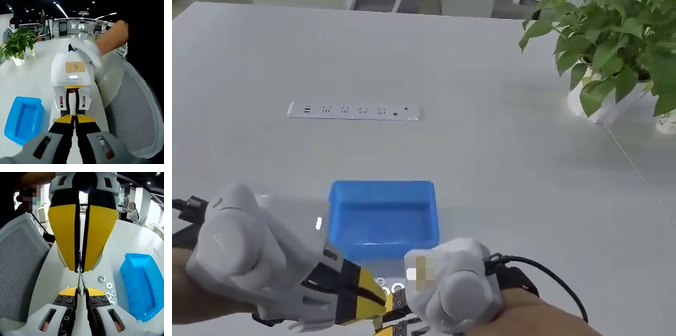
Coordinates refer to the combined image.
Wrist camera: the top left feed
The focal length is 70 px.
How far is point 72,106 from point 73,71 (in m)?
0.192

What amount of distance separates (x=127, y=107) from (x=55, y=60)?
0.240 metres

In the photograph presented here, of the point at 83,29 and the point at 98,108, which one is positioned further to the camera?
the point at 83,29

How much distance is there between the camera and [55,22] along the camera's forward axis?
13.288ft

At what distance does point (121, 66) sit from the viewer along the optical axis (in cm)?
25.9

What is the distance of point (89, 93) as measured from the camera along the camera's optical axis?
6.26 inches

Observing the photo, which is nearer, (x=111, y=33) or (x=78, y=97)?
(x=78, y=97)

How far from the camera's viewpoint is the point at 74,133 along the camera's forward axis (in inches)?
7.07

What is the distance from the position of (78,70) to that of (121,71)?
23.7 centimetres

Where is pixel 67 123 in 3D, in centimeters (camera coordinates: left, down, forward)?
(1.7, 5.1, 7.6)

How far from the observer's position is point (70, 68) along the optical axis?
0.089 metres

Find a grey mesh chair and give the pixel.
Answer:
[133, 103]

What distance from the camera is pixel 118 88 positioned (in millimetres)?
256

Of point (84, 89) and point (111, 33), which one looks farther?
point (111, 33)

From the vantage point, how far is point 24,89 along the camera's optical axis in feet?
0.905

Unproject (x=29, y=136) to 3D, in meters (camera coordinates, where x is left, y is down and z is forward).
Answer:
(0.163, 0.179, 0.133)

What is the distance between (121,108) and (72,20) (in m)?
6.362

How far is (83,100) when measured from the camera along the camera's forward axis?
0.515ft
